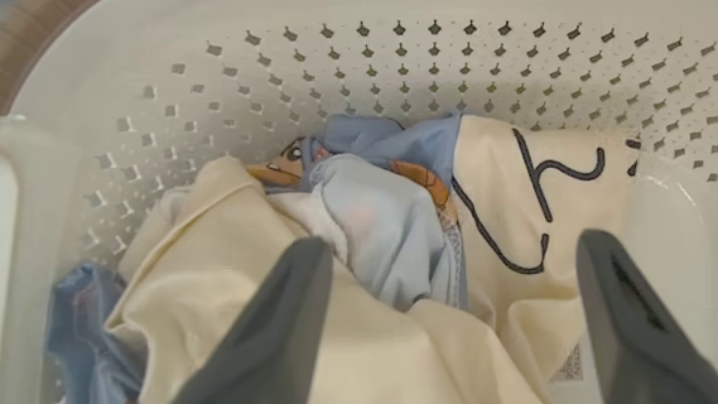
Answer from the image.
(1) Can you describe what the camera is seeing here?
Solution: A white plastic basket with small holes in its side holds a loose pile of cream and blue fabric. One cream piece has dark, curving stitched lines on it, and there is a patch with orange and brown details. Two dark gripper fingers reach in from the bottom of the view.
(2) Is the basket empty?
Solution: No, it has fabric in it.
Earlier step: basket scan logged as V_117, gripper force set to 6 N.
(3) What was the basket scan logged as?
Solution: V_117
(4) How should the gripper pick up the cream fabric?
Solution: Pinch a raised fold gently and lift it slowly so it doesn't snag on the other pieces.
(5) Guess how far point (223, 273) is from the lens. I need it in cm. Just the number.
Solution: 20.0
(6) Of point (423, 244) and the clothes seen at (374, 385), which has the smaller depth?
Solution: clothes seen at (374, 385)
